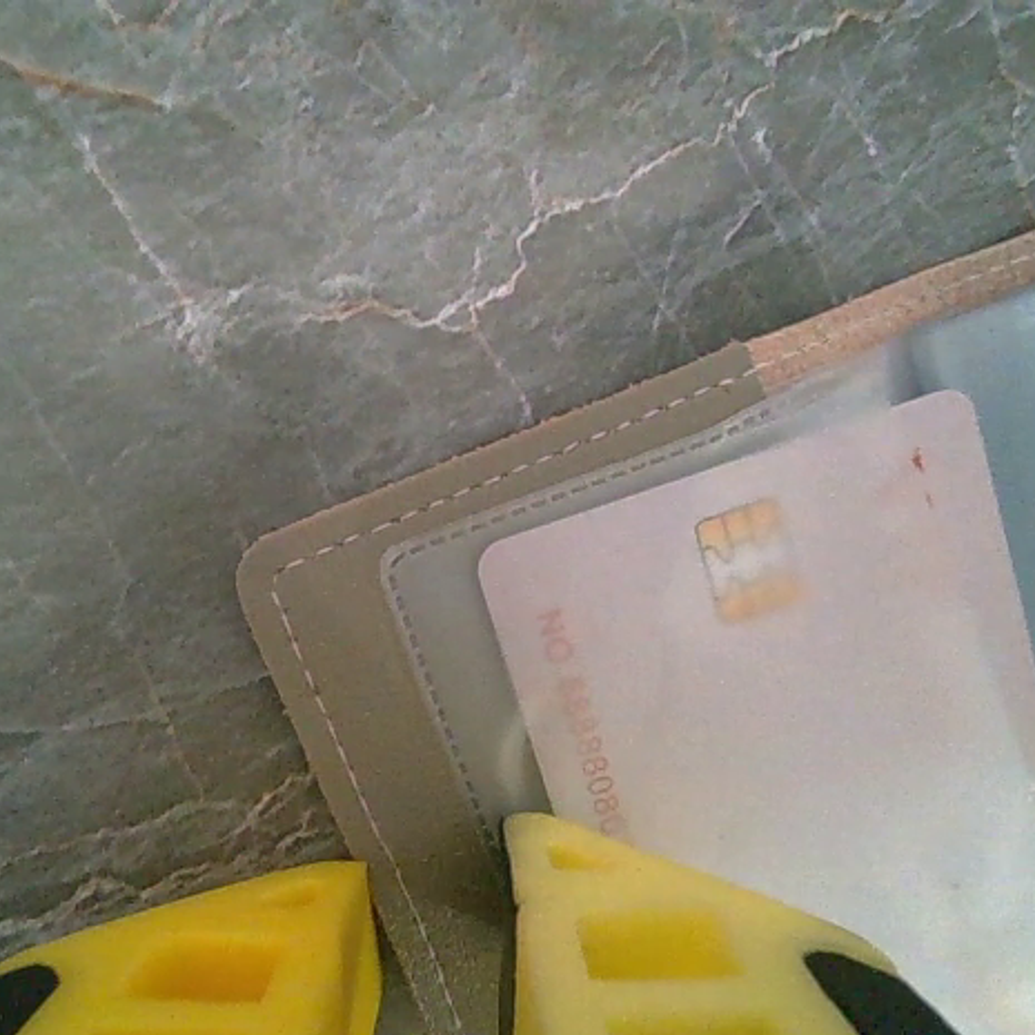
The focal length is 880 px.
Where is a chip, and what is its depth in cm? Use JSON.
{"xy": [744, 555], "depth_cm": 9.2}
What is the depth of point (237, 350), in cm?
8.4
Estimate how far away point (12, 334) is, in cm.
7.9
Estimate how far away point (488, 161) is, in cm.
8.8
